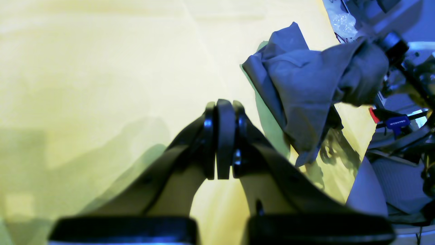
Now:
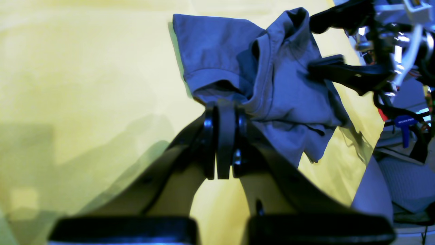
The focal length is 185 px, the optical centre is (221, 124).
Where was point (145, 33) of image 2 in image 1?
[141, 38]
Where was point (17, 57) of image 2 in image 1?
[12, 61]
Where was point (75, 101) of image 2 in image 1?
[71, 105]
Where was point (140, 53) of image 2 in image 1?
[136, 57]
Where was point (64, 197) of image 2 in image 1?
[60, 200]
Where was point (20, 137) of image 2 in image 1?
[16, 141]
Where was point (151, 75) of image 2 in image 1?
[147, 78]
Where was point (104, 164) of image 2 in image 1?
[100, 167]
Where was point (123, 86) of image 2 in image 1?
[119, 90]
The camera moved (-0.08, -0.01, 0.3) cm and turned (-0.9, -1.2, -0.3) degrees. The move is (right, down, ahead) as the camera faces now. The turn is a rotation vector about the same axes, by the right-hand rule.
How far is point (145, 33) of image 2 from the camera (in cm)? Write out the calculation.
Same point in image 1: (141, 38)
Lens distortion: small
Corrected for the turn = (141, 38) rotated by (0.9, 1.2, 0.3) degrees = (145, 35)
Shift in y = 35 − 33 = 2 px, too small to triangulate
Depth by eye ≈ 20.1 cm
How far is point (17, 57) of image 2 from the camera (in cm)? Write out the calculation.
Same point in image 1: (12, 61)
Lens distortion: too large to triangulate
Depth by eye ≈ 14.0 cm
